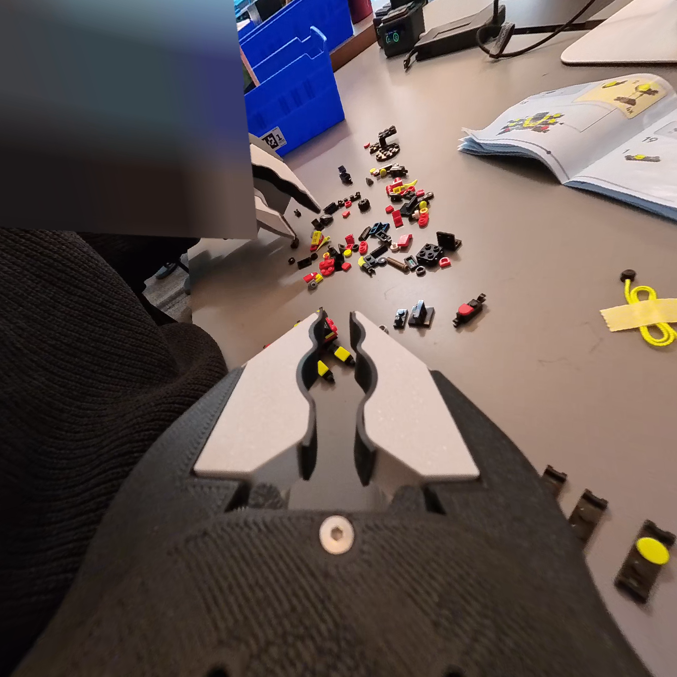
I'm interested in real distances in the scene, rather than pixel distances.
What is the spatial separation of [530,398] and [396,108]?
18.93 inches

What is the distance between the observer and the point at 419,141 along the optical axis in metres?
0.35

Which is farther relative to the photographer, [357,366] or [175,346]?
[175,346]

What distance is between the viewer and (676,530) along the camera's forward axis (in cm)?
11.2

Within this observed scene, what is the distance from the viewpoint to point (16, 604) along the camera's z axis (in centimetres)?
13.6

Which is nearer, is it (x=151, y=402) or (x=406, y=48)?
(x=151, y=402)

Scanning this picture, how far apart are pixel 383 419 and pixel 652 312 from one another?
0.580 ft

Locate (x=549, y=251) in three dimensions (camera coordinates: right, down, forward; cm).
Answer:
(14.9, -6.1, 20.0)

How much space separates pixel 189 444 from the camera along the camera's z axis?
6.9 centimetres

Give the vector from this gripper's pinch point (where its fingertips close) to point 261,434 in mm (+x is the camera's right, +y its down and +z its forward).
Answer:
(-20, 39, -81)

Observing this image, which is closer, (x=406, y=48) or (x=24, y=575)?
(x=24, y=575)

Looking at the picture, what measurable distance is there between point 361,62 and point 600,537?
2.917ft

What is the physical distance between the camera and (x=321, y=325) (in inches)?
4.96

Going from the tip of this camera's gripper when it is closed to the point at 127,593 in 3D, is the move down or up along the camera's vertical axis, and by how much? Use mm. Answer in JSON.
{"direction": "down", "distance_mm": 53}

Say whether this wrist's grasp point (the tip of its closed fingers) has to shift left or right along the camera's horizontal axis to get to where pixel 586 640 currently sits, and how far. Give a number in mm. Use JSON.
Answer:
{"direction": "right", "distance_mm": 34}

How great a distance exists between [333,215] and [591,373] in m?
0.29

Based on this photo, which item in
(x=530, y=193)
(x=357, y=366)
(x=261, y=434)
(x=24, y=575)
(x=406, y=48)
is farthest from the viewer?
(x=406, y=48)

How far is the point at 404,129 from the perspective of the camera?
39.0 cm

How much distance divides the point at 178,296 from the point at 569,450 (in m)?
2.27

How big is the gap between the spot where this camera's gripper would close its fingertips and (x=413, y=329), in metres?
0.08

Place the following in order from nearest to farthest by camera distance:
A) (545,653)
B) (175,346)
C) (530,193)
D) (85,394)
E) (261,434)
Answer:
(545,653), (261,434), (85,394), (530,193), (175,346)

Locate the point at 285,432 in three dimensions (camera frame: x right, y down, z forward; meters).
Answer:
(-0.014, 0.024, 0.072)

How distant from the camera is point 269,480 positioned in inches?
2.57

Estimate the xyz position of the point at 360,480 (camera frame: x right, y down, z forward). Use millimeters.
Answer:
(13, 83, 167)

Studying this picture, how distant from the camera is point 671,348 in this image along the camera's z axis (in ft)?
0.47

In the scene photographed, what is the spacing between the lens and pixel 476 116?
0.33m

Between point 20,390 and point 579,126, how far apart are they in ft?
1.44
